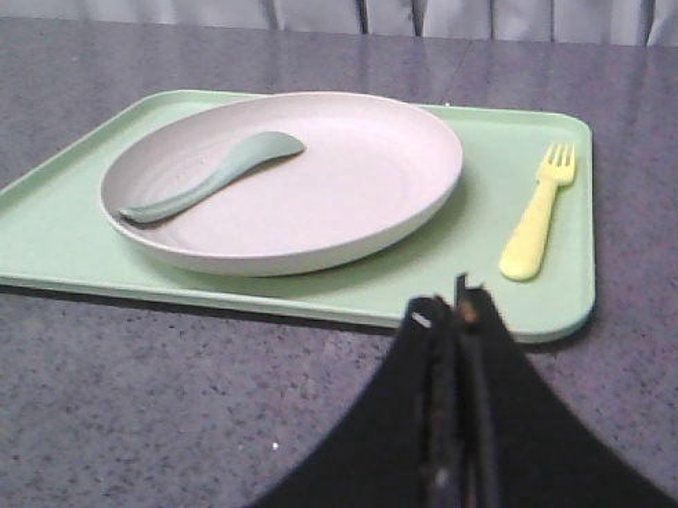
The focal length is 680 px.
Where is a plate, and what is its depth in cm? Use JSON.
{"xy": [377, 169], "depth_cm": 48.8}
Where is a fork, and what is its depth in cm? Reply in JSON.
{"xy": [523, 251], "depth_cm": 38.6}
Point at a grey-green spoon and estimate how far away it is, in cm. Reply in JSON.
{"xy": [266, 147], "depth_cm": 48.9}
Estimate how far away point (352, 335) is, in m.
0.341
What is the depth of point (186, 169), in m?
0.479
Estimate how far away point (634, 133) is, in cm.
54.6
